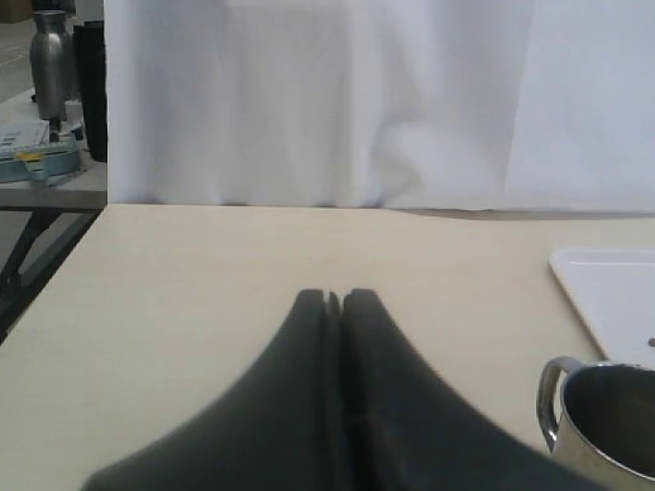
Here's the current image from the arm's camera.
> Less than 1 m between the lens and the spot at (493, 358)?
yes
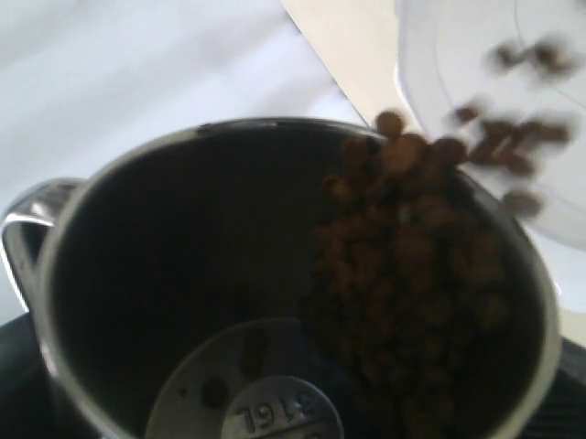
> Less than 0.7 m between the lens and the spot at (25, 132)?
yes
